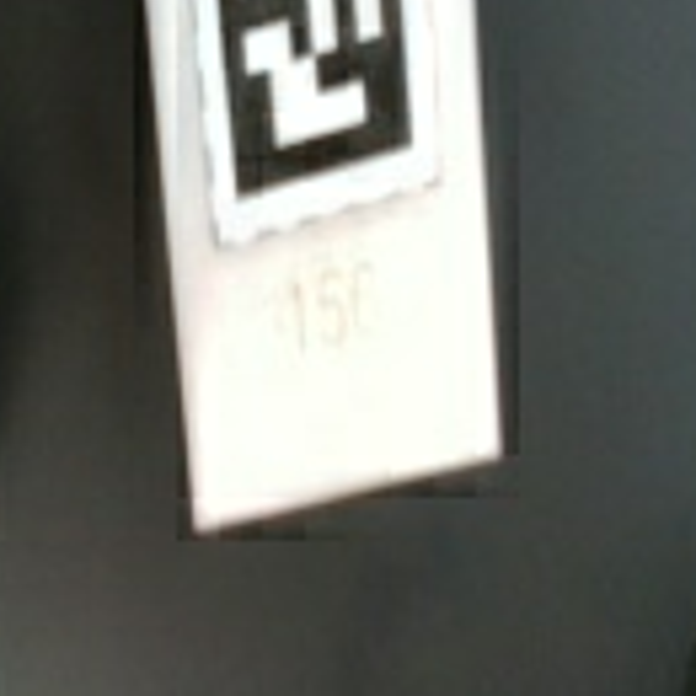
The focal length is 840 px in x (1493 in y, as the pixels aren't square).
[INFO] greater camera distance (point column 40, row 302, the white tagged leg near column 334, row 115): point column 40, row 302
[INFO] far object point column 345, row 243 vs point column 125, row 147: point column 125, row 147
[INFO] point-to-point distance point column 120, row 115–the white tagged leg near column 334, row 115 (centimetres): 4
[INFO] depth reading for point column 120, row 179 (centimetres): 13
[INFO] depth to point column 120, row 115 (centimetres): 12
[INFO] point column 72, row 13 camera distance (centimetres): 12
